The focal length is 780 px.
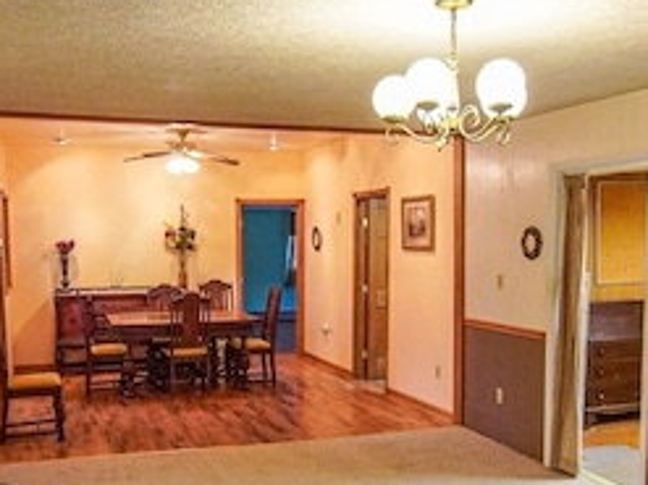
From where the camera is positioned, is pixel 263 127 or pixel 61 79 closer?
pixel 61 79

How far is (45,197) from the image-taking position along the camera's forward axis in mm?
8370

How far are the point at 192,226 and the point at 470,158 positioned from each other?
4.05 meters

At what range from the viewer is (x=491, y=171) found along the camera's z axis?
5.69 meters

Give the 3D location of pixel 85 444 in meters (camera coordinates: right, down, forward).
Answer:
(-1.69, 1.43, 5.32)

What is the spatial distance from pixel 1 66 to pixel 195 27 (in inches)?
46.8

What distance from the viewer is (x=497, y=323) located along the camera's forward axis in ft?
18.2

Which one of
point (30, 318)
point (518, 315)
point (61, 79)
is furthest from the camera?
point (30, 318)

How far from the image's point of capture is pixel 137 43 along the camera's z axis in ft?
10.6

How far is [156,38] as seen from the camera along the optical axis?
3.15 metres

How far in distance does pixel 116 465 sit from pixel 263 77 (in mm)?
2609

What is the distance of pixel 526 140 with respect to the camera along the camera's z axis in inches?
209

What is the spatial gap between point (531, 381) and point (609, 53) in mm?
2349

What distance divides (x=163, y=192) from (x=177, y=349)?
2.42m

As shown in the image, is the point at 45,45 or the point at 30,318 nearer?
the point at 45,45

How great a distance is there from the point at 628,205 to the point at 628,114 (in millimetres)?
2070

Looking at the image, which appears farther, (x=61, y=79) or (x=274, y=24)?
(x=61, y=79)

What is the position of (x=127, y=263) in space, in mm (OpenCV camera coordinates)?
(-2230, 256, 8714)

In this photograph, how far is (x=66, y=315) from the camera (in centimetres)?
804

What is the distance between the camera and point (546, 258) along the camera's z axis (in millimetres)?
5014

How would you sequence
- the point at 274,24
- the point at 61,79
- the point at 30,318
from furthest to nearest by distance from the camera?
the point at 30,318
the point at 61,79
the point at 274,24

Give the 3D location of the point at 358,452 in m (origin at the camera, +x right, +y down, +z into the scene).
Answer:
(0.22, 1.43, 5.19)

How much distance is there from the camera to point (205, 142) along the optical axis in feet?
27.6
